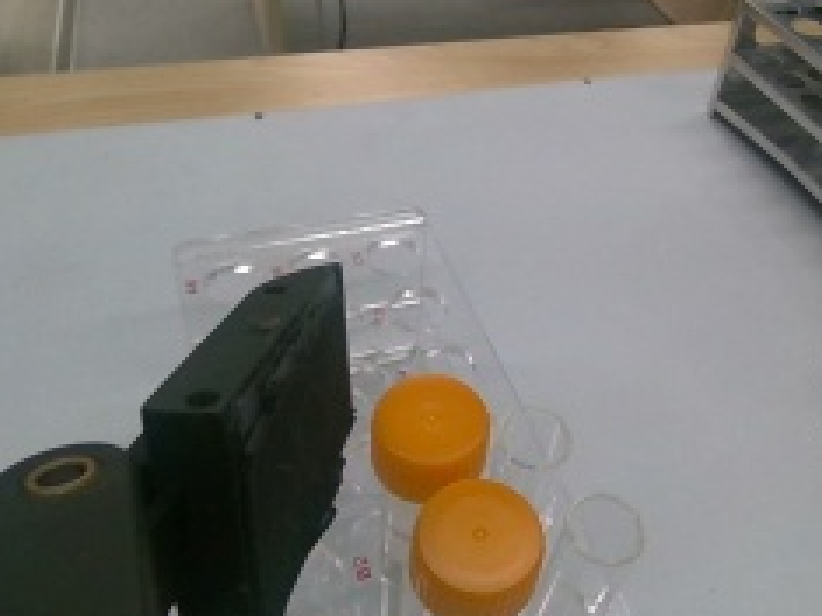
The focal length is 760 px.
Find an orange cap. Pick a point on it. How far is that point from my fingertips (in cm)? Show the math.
Where the fingertips would meet: at (583, 348), depth ≈ 11.2 cm
Orange cap: at (473, 540), depth ≈ 11.6 cm
Ahead = object depth - fingertip depth = 11.6 - 11.2 = 0.4 cm
Right of the fingertips ≈ -1.6 cm
Down from the fingertips ≈ 3.0 cm
Distance = √(ahead² + right² + down²) = √(0.4² + (-1.6)² + 3.0²) = 3.4 cm
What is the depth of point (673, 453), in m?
0.279
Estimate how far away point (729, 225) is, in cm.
38.4
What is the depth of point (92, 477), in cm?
6.6
